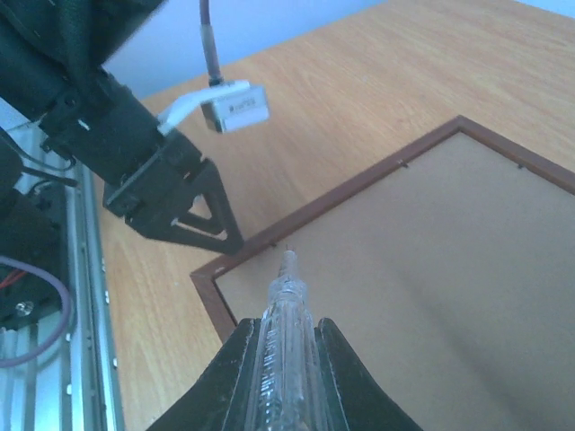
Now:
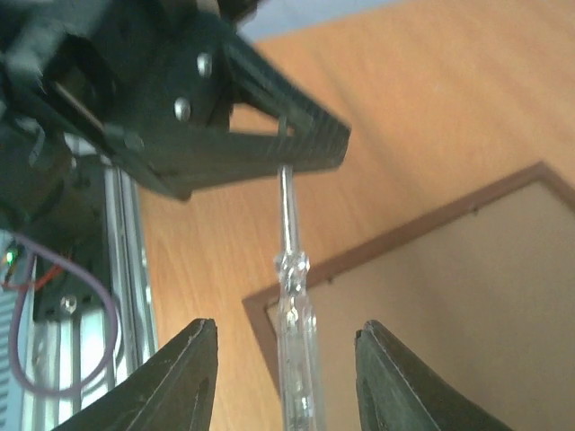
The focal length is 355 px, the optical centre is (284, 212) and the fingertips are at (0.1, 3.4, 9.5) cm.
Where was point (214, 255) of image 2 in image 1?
[167, 245]
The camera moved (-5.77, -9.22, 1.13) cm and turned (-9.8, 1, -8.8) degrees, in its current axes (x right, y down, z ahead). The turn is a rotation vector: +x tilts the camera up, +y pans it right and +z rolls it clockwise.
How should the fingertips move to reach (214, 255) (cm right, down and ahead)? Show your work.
Match in image 1: (167, 245)
Lens distortion: small
Without the rotation = (167, 245) rotated by (9.8, -1, 8.8) degrees = (161, 165)
Disparity in y = 165 - 255 = -90 px
Pixels from centre = 165 - 212 = -47 px
Depth = (focal length · move down - pixels from centre · move ahead) / disparity = (355 · (-9.22) - (-47) · 1.13) / (-90) = (-3273.1 - (-53.11)) / (-90) = -3219.99 / (-90) = 35.8 cm
Right of the camera = (x - centre x) · depth / focal length = (214 - 284) · 35.8 / 355 = -7.1 cm
Down from the camera = (y - centre y) · depth / focal length = (255 - 212) · 35.8 / 355 = 4.3 cm
From the fingertips = (right, down, depth) - fingertips = (-7.1, 4.3, 35.8) - (0.1, 3.4, 9.5) = (-7.2, 0.9, 26.3) cm
Would the fingertips close on that exact spot? no
